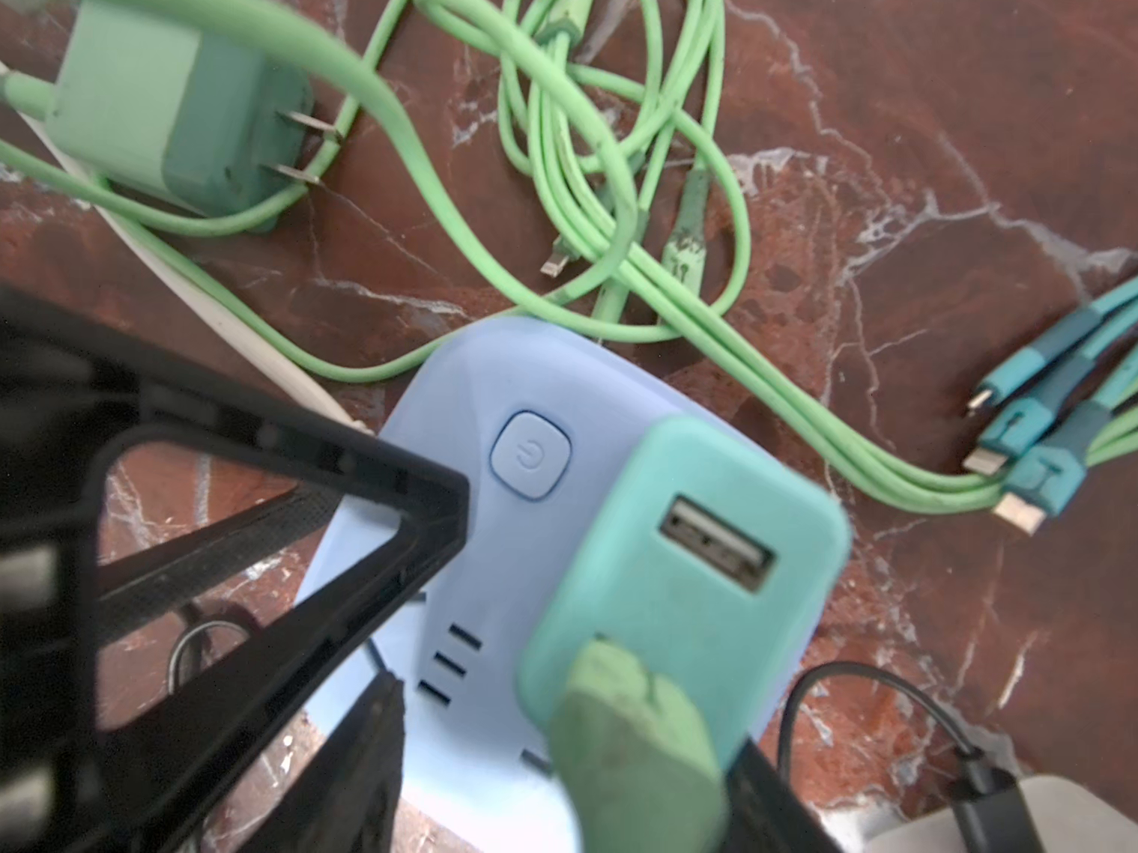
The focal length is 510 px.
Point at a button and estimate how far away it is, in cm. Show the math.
Location: (530, 448)
Endpoints: (509, 486), (551, 424)
Size in the image = √((551 - 509)² + (486 - 424)²) = 75 px
Real size ≈ 1.5 cm
Depth = focal length · real size / size in the image = 510 · 1.5 / 75 = 10.2 cm
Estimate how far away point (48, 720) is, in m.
0.049
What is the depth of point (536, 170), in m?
0.130
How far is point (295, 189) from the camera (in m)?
0.131
